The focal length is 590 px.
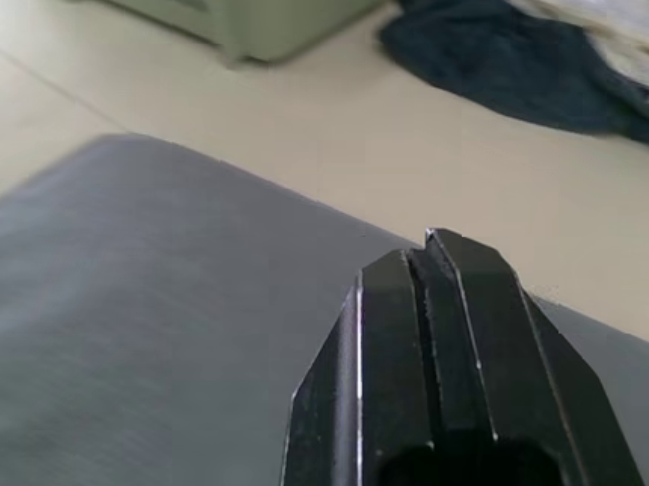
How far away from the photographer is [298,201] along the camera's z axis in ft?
1.040

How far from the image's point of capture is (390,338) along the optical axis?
6.5cm

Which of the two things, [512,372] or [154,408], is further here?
[154,408]

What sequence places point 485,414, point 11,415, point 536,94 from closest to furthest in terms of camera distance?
point 485,414 → point 11,415 → point 536,94

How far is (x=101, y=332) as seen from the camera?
0.805 feet

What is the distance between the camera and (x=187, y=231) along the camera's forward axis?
294mm

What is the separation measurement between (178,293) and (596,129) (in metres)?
0.343

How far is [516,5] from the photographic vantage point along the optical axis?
47.4 centimetres

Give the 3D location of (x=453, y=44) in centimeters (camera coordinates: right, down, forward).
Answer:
(10.7, -16.5, 48.1)

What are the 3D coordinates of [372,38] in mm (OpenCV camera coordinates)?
(44, -190, 543)

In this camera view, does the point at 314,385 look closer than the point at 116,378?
Yes

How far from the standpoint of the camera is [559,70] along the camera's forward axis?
1.471 feet

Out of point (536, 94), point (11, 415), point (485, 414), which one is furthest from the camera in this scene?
point (536, 94)

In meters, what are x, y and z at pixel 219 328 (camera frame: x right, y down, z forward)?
(-0.042, 0.034, 0.248)

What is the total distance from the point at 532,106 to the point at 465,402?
0.436 metres

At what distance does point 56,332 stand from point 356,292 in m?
0.205

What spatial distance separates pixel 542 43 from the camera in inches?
17.82

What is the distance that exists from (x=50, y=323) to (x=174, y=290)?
0.162ft

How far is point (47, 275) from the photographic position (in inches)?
10.68

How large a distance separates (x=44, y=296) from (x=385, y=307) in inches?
9.04

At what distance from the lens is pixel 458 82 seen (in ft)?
1.555

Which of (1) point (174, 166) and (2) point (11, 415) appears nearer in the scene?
(2) point (11, 415)

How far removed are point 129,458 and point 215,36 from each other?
0.381 metres
